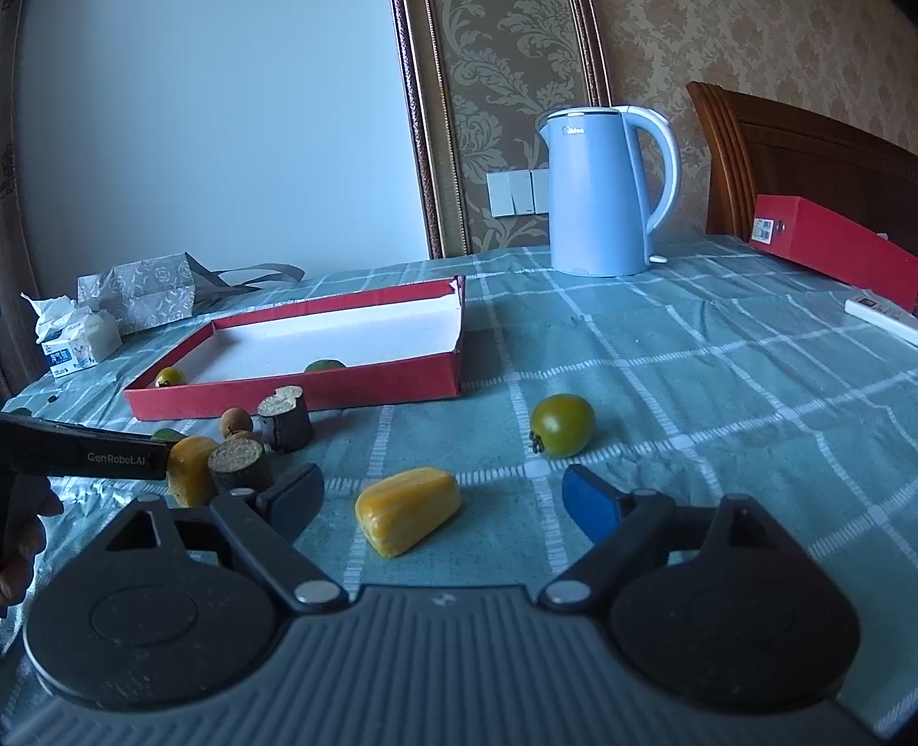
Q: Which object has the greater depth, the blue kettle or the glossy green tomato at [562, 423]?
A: The blue kettle.
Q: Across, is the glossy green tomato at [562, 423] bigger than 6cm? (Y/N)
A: N.
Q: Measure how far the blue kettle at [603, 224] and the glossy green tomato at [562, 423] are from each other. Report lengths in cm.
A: Roughly 39.4cm.
